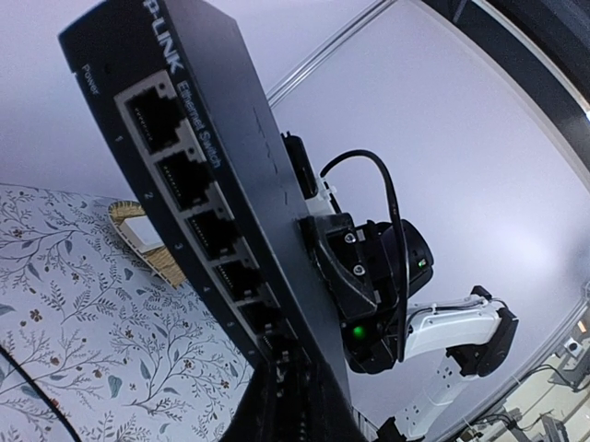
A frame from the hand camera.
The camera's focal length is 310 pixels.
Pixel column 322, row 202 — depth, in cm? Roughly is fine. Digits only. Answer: 24
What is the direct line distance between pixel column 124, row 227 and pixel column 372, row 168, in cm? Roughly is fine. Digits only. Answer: 58
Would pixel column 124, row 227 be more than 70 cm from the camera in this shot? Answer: No.
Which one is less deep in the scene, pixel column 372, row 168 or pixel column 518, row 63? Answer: pixel column 372, row 168
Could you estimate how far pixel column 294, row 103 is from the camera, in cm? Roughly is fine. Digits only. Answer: 81
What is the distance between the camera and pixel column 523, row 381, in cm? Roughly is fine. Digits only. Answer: 62
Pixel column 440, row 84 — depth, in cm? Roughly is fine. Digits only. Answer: 74
